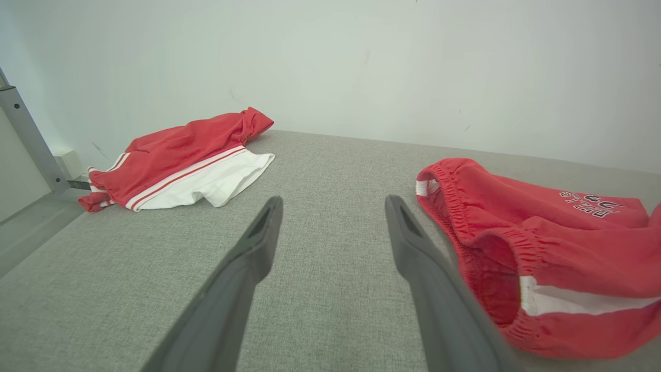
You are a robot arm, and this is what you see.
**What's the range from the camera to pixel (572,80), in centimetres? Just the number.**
52.8

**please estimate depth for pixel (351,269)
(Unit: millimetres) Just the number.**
216

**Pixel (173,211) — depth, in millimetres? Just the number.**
267

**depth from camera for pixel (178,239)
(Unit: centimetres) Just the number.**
23.5

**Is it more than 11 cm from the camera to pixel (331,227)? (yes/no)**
Yes.

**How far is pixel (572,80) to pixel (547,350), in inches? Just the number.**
25.6

